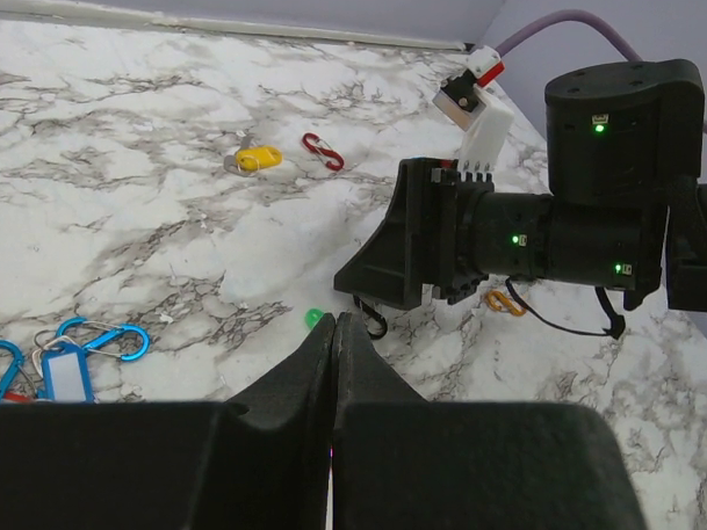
1. How far is the blue key tag at [64, 369] from where the picture was taken? Round it. Reply in plain English.
Looks like 26 centimeters.
2. Is point [675, 288] further away from the camera than the yellow key tag at [255, 159]? Return a boolean.
false
3. Check whether point [639, 399] lies at a greater depth than point [368, 65]. Return a boolean.
false
